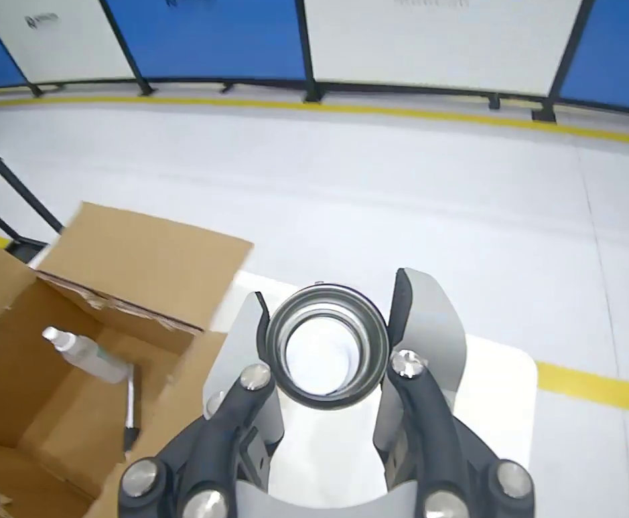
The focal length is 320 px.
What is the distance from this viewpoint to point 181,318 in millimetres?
359

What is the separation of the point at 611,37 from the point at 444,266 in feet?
5.108

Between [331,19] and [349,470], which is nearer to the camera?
[349,470]

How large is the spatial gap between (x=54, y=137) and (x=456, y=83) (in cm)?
291.8

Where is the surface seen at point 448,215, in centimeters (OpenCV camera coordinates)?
(63.1, -18.9, 150.6)

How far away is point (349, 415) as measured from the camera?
41.4cm

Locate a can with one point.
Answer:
(274, 345)

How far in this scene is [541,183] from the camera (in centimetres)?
154.6

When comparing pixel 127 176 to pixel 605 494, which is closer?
pixel 605 494

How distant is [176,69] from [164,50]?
147mm

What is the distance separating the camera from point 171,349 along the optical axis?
1.651 feet

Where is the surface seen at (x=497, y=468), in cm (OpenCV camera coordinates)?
(4.0, 4.7, 6.3)

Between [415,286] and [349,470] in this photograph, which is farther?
[349,470]

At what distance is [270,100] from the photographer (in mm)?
2442

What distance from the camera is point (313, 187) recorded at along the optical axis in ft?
5.779

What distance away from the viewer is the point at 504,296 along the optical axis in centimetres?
119.0

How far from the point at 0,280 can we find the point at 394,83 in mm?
2259

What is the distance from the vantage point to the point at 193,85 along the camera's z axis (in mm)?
2772
